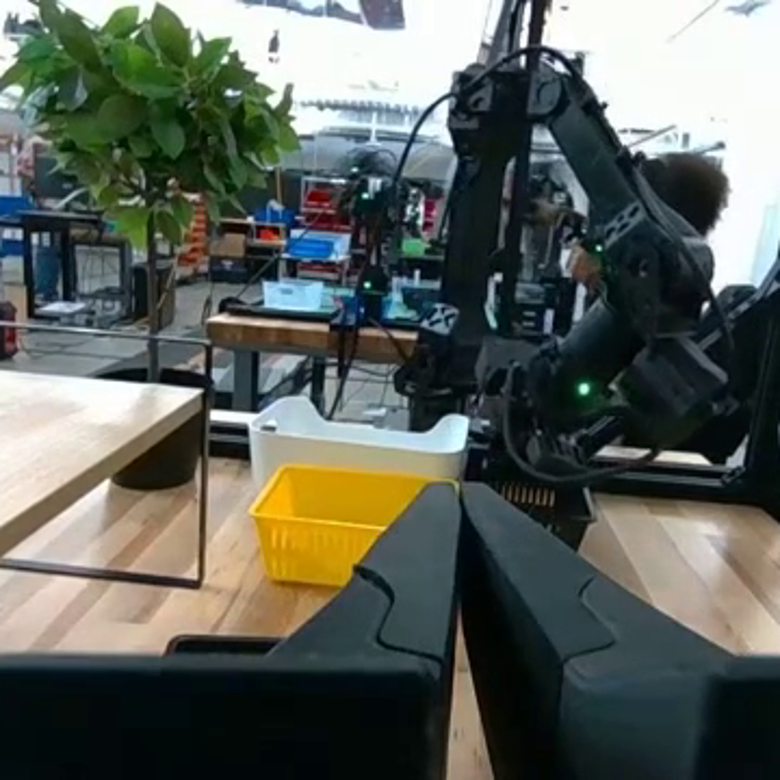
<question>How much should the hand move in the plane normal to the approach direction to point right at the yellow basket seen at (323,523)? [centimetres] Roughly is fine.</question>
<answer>7 centimetres left and 20 centimetres down</answer>
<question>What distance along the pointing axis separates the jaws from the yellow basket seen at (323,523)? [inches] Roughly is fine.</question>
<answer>14 inches</answer>
